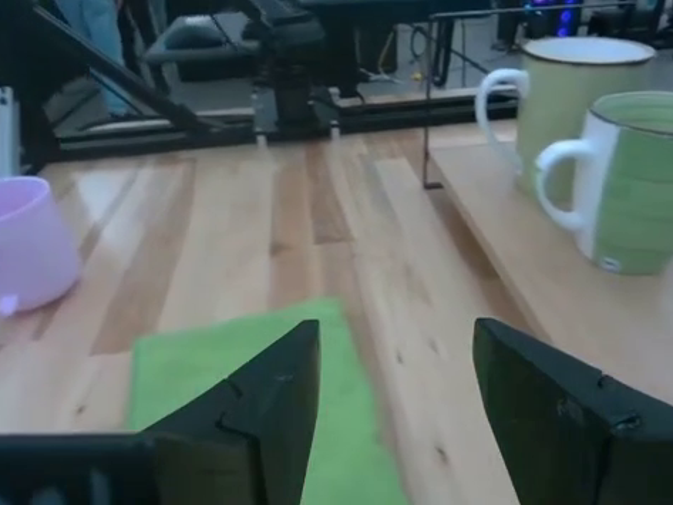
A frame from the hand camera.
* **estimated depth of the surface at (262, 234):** 478 millimeters.
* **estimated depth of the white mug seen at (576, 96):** 342 millimeters.
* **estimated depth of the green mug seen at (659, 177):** 257 millimeters.
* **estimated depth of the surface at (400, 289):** 387 millimeters.
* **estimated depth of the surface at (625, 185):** 270 millimeters.
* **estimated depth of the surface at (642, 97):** 307 millimeters.
